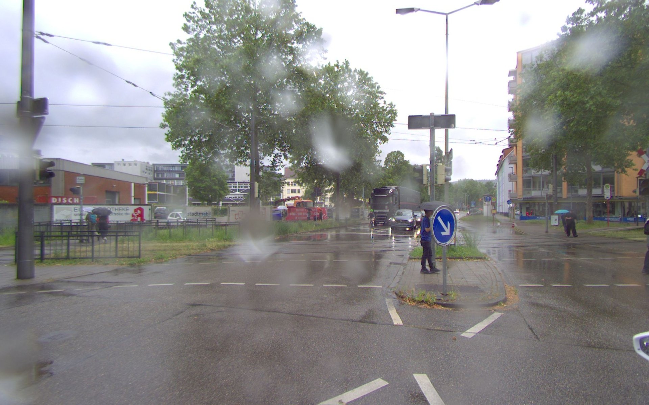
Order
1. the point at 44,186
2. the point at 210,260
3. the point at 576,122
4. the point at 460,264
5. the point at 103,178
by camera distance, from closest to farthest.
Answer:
the point at 460,264
the point at 210,260
the point at 576,122
the point at 44,186
the point at 103,178

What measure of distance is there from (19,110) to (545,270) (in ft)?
97.9

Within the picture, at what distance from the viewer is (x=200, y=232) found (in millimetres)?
18263

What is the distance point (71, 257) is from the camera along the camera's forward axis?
35.3 feet

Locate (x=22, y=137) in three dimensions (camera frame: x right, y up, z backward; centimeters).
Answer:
(-734, 157, -802)

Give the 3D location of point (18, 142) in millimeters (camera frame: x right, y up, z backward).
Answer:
(-7378, 1431, -7954)

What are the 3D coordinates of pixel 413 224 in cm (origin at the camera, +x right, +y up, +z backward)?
(153, -33, -586)

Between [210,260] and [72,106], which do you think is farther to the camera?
[72,106]

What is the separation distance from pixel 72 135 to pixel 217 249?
1013 cm

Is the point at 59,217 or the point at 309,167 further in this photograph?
the point at 309,167

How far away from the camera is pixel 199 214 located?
28.1m

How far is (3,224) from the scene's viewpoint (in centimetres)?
1733

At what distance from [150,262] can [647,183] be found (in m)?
57.0

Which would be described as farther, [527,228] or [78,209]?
[527,228]

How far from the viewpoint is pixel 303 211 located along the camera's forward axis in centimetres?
3831

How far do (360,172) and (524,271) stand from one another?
28.0 meters

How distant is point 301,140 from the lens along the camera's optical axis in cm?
2291

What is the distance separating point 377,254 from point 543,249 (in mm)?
24257

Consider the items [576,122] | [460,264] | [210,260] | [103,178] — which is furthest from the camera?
[103,178]

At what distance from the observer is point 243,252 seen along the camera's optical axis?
12.6 meters

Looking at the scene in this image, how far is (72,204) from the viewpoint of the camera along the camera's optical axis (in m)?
21.0

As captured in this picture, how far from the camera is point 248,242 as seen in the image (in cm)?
1586

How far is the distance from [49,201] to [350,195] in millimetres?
38988
